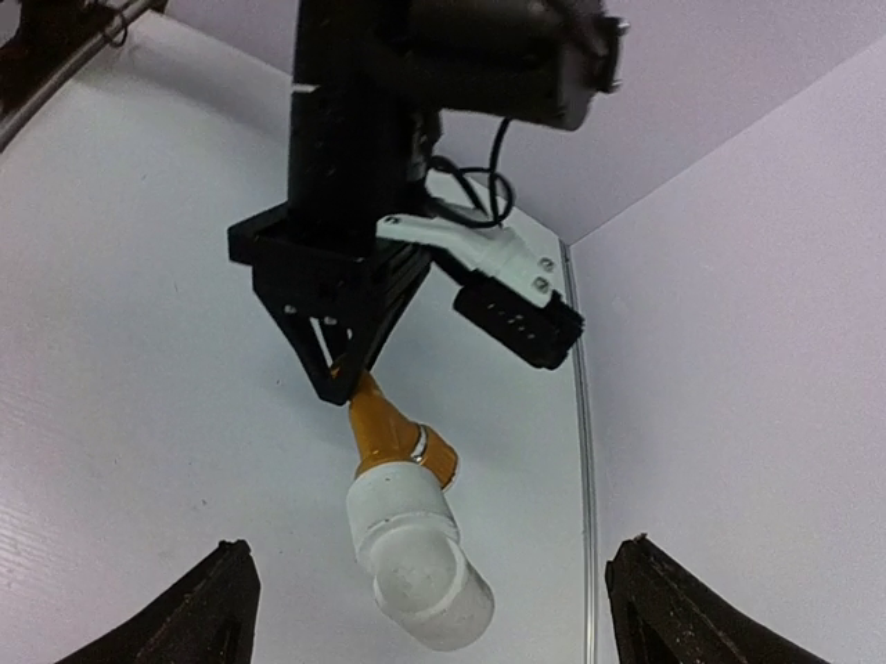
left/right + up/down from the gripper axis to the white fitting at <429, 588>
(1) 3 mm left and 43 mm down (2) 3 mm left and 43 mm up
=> 1
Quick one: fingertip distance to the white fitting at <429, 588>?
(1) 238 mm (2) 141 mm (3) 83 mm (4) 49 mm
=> 4
